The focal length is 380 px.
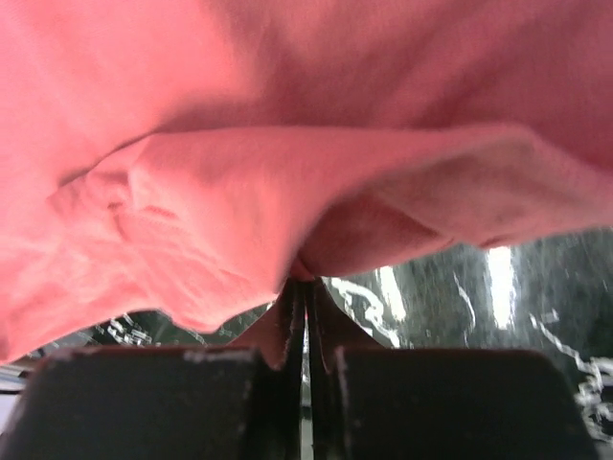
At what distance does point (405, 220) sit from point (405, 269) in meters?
0.036

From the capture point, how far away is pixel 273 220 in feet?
0.398

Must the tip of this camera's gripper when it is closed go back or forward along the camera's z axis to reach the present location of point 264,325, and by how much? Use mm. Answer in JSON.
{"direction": "back", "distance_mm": 55}

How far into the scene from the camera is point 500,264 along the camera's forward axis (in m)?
0.142

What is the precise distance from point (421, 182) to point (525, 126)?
0.100 feet

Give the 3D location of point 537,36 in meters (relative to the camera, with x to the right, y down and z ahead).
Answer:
(0.055, -0.048, 0.089)

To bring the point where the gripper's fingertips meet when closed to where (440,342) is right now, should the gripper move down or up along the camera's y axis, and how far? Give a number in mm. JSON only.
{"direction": "down", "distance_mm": 35}

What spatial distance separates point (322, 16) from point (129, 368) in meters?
0.098

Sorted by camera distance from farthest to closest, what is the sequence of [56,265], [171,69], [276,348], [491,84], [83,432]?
1. [56,265]
2. [171,69]
3. [491,84]
4. [276,348]
5. [83,432]

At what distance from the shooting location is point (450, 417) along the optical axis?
0.100 feet

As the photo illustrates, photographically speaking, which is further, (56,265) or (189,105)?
(56,265)

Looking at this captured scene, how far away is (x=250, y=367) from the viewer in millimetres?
35

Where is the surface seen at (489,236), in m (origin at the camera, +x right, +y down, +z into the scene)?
(0.058, 0.001, 0.121)

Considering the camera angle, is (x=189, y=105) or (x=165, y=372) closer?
(x=165, y=372)

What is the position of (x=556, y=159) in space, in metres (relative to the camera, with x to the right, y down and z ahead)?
(0.065, -0.020, 0.098)

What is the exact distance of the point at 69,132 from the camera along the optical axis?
157 mm

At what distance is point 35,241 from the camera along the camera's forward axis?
216 millimetres

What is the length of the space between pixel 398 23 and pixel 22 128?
6.40 inches

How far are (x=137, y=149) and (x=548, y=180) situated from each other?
140mm

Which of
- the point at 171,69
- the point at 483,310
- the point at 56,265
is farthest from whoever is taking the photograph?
the point at 56,265

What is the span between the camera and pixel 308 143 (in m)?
0.114

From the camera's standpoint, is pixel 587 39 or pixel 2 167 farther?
pixel 2 167

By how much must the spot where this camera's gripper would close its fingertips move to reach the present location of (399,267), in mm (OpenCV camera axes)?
(40, -5, 11)

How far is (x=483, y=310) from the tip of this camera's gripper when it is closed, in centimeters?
8.0

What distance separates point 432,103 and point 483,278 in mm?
78

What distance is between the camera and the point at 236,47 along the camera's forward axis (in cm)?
11.1

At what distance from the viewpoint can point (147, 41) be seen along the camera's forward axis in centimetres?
11.9
